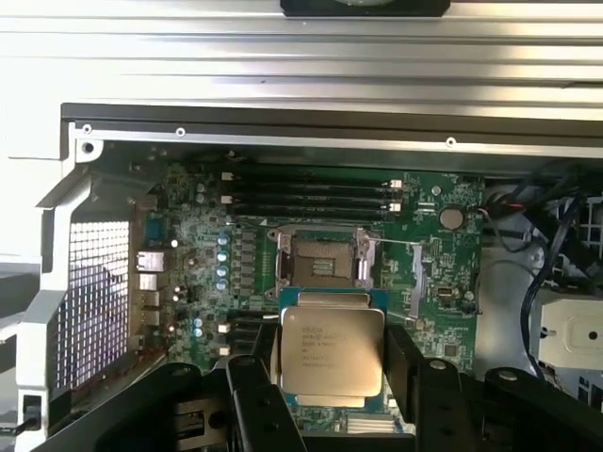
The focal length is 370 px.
Range to the cpu near <332, 349>? Use a full sentence.
The camera sees the cpu near <332, 349> at a depth of 5.5 inches.
Looking at this photo, is the spot at <317, 340> farther from the camera than the spot at <380, 172>? Reply YES or NO.
NO
Can you tell me whether the spot at <413, 256> or the spot at <140, 67> is closer to the camera? Use a full sentence.
Depth-wise, of the spot at <413, 256> and the spot at <140, 67>, the nearer is the spot at <140, 67>.
What's the depth of the spot at <198, 392> in this frame? Use a full sentence.
Along the camera's viewing axis, the spot at <198, 392> is 3.9 inches out.
is the spot at <258, 137> more distant from the lens than the spot at <335, 215>
Reply YES or NO.
NO
